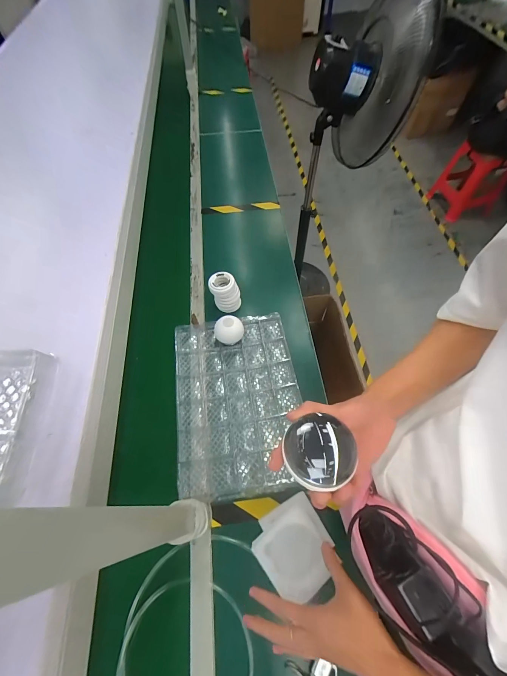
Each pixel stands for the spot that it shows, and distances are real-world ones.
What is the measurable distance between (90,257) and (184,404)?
1.256 meters

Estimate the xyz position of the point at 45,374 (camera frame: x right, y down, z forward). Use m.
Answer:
(-0.207, 0.036, 0.290)

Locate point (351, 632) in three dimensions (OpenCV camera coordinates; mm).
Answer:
(114, 344, 341)

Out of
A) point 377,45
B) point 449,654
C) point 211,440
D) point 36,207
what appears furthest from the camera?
point 36,207

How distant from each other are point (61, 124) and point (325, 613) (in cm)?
187.5

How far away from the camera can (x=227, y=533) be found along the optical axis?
0.604 m

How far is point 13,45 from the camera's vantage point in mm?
1124

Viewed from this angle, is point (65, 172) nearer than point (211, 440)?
No

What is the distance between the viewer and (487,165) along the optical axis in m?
2.027

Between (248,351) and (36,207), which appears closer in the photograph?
(248,351)

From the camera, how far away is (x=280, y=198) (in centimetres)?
239.4

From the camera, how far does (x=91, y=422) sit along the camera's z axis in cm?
28.7

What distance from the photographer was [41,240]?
4.736 feet

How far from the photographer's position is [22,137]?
1270 mm

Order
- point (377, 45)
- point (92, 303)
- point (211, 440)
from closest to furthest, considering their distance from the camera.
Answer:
point (211, 440) < point (377, 45) < point (92, 303)

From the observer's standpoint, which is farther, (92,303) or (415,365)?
(92,303)

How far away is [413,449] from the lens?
0.407 meters

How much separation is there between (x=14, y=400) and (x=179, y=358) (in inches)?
20.60

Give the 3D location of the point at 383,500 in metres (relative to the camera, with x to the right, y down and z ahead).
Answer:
(0.176, 0.220, 0.396)

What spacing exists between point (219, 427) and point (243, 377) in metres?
0.145

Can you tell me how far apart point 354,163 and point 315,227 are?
3.696 ft

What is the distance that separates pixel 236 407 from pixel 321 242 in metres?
1.776

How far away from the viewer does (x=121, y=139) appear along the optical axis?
4.748 feet
